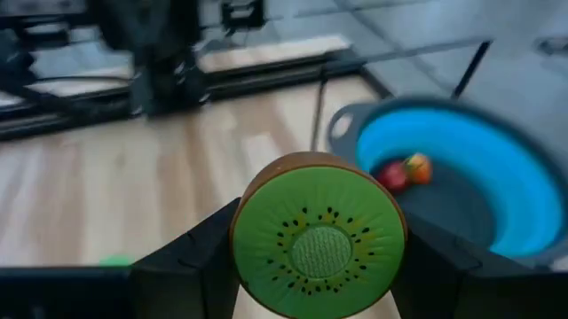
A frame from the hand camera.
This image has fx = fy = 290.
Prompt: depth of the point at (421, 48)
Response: 2451 mm.

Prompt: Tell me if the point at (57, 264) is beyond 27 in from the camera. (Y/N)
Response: N.

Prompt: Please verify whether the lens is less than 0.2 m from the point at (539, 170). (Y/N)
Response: N.

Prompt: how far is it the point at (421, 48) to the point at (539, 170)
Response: 2548 mm.

